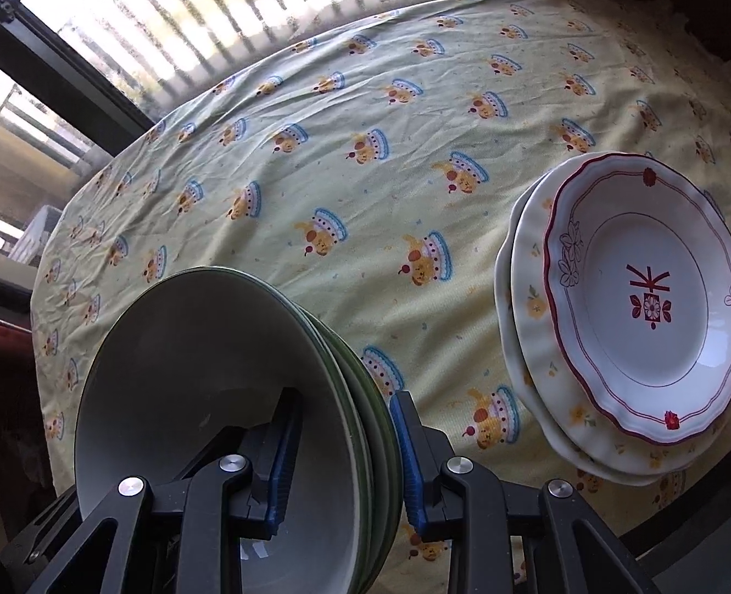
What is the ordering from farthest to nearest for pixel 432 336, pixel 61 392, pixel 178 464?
pixel 61 392 > pixel 432 336 > pixel 178 464

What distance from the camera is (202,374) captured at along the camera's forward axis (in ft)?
0.417

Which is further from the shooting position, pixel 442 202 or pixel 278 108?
pixel 278 108

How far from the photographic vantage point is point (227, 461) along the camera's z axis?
0.239 ft

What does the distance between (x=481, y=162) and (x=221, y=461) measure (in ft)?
0.842

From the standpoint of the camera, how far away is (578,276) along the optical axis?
0.165 meters

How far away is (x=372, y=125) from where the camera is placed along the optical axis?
0.275 metres

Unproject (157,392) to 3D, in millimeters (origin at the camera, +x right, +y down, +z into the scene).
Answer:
(-89, 40, 121)

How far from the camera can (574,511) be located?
0.056m

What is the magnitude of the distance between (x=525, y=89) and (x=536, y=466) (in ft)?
1.044

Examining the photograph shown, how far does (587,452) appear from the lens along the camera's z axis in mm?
136

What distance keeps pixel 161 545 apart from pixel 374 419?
0.067 metres

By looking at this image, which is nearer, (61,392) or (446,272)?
(446,272)

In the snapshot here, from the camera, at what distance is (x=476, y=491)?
0.066m

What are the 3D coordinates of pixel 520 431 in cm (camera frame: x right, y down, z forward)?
(9.6, 8.0, 18.0)

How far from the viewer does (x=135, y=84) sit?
1394 millimetres

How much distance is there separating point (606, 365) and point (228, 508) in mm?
182
